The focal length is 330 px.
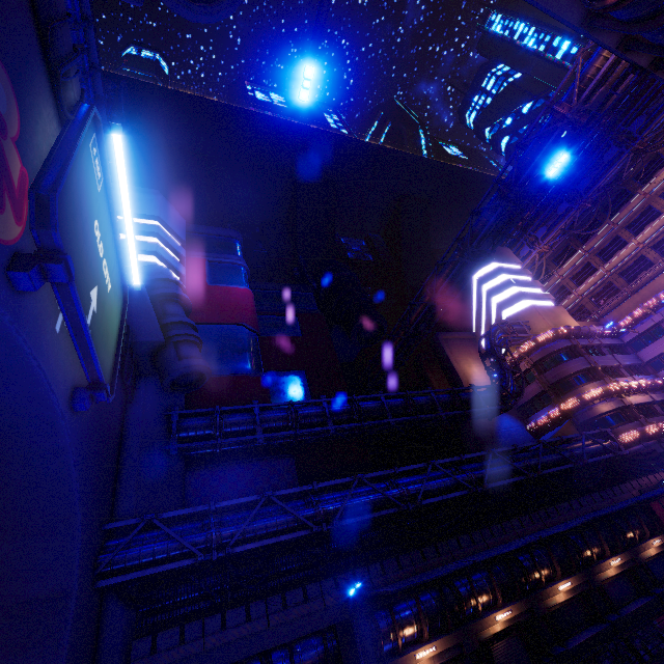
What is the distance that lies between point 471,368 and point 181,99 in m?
65.7

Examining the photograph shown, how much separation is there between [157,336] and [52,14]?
1302 cm

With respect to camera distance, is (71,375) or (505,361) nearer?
(71,375)

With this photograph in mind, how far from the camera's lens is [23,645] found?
368 inches

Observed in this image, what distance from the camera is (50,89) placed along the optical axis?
816 cm

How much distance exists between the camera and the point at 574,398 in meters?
34.8

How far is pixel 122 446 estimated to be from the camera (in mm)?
17469

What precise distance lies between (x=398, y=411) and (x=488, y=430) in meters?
16.9

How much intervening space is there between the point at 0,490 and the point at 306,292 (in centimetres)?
3992

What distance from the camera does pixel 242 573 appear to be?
14906 millimetres

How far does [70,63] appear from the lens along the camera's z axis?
26.2ft

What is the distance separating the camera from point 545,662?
1666 cm

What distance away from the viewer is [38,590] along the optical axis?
10070mm

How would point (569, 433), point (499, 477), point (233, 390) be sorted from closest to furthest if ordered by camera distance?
1. point (499, 477)
2. point (233, 390)
3. point (569, 433)

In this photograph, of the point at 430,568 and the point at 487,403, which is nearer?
the point at 430,568

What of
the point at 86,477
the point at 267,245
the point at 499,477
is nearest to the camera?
the point at 86,477

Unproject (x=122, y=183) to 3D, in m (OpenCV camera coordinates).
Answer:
(-6.96, -4.96, 11.05)

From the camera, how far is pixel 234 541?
47.2 feet

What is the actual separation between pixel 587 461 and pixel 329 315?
36.2 m

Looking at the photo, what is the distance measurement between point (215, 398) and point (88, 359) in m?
15.6

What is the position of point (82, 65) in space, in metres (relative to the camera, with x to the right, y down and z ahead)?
(-20.37, -21.73, 27.11)

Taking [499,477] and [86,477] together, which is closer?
[86,477]

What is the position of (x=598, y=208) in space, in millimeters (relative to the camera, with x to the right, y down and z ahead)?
(37598, -17517, 46906)
